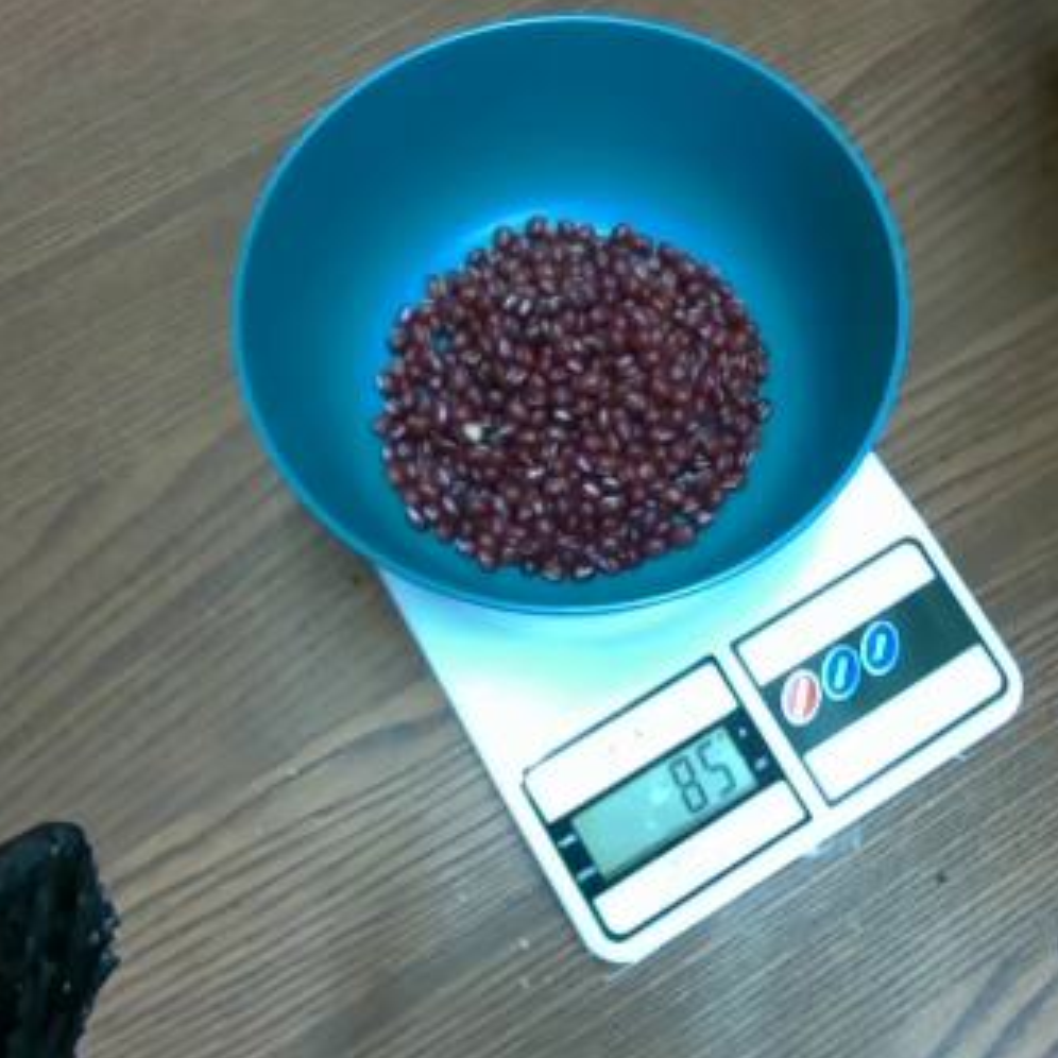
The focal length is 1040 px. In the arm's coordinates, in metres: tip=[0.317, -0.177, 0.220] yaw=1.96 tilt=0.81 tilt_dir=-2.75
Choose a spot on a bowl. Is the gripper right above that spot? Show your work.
Bowl: pixel (320, 246)
Spot straight below the gripper: (607, 894)
Offset right in the image ≈ -0.081 m
Offset up in the image ≈ 0.169 m
Image right, in the arm's axes = (cos(yaw), sin(yaw)) = (cos(1.96), sin(1.96)) = (-0.379, 0.925)
Image up, in the arm's axes = (-sin(yaw), cos(yaw)) = (-0.925, -0.379)
Move = offset right × image right + offset up × image up = -0.081 × (-0.379, 0.925) + 0.169 × (-0.925, -0.379) = (-0.126, -0.139) m
New position = tip + move = (0.317, -0.177) + (-0.126, -0.139) = (0.191, -0.316) m
Distance to move = √((-0.126)² + (-0.139)²) = 0.188 m
Lined up (within 0.02 m)? 0.188 ≥ 0.02, so no
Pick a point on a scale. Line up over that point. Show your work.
Scale: pixel (884, 651)
Spot straight below the gripper: (607, 894)
Offset right in the image ≈ 0.083 m
Offset up in the image ≈ 0.070 m
Image right, in the arm's axes = (cos(yaw), sin(yaw)) = (cos(1.96), sin(1.96)) = (-0.379, 0.925)
Image up, in the arm's axes = (-sin(yaw), cos(yaw)) = (-0.925, -0.379)
Move = offset right × image right + offset up × image up = 0.083 × (-0.379, 0.925) + 0.070 × (-0.925, -0.379) = (-0.096, 0.050) m
New position = tip + move = (0.317, -0.177) + (-0.096, 0.050) = (0.221, -0.127) m
Distance to move = √((-0.096)² + 0.050²) = 0.108 m
Lined up to begin with (within 0.02 m)? 0.108 ≥ 0.02, so no
